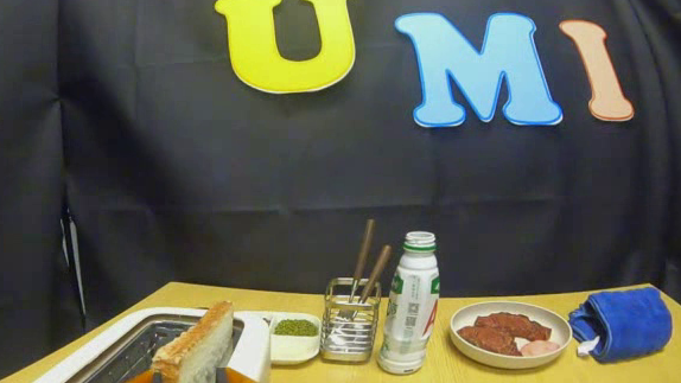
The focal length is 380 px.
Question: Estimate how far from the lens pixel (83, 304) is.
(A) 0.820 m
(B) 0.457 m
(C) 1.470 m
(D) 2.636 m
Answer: A

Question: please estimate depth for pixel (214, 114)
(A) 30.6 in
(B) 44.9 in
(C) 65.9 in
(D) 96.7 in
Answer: A

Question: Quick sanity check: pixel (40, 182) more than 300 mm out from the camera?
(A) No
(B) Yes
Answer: B

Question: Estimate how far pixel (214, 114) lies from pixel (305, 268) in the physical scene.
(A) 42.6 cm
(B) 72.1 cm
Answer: A

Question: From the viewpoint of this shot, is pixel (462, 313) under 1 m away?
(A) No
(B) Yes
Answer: B

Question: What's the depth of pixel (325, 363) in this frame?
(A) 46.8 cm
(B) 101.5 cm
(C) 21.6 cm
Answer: A

